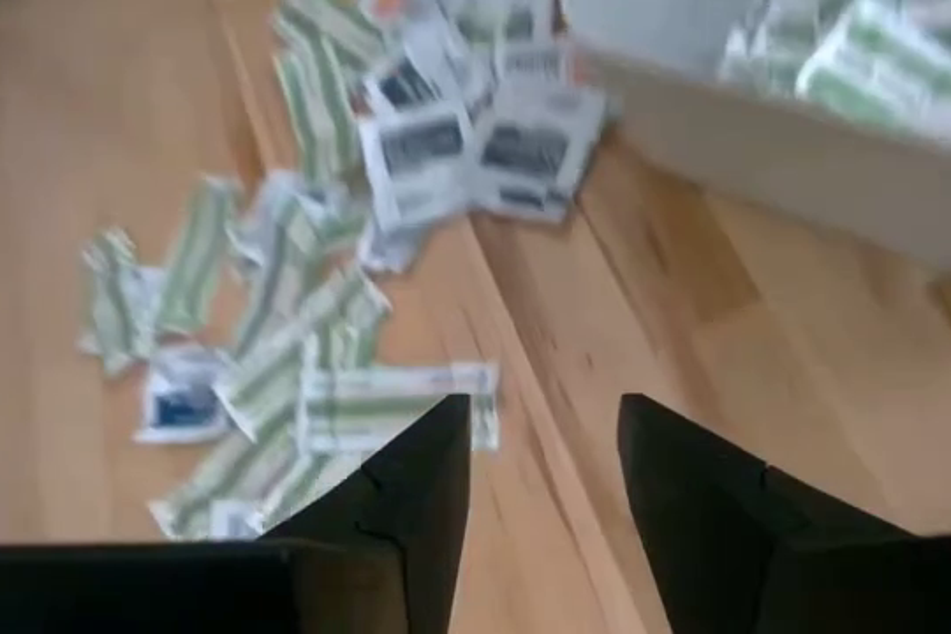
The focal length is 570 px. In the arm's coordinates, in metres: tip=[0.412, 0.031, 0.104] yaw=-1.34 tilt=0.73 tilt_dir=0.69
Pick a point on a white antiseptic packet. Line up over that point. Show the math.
White antiseptic packet: pixel (545, 122)
Spot straight below the gripper: (637, 444)
Gap right in the image ≈ -0.028 m
Gap up in the image ≈ 0.134 m
Image right, in the arm's axes = (cos(yaw), sin(yaw)) = (cos(-1.34), sin(-1.34)) = (0.229, -0.973)
Image up, in the arm's axes = (-sin(yaw), cos(yaw)) = (0.973, 0.229)
Move = gap right * image right + gap up * image up = -0.028 * (0.229, -0.973) + 0.134 * (0.973, 0.229) = (0.124, 0.058) m
Target = tip + move = (0.412, 0.031) + (0.124, 0.058) = (0.536, 0.089) m
Distance to move = sqrt(0.124^2 + 0.058^2) = 0.137 m
Lined up to begin with (within 0.02 m)? 0.137 >= 0.02, so no
